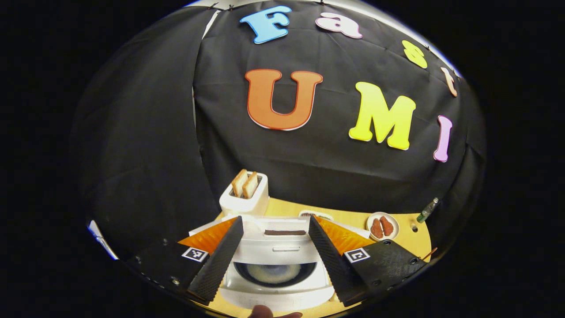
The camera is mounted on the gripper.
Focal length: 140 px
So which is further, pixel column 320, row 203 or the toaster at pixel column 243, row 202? Pixel column 320, row 203
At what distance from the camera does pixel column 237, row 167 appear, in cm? About 65.9 centimeters
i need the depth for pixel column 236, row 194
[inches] About 16.6 inches
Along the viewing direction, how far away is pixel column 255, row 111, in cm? About 53.5 centimeters
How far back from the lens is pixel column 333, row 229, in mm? About 116 millimeters
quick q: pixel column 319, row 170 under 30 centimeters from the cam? No
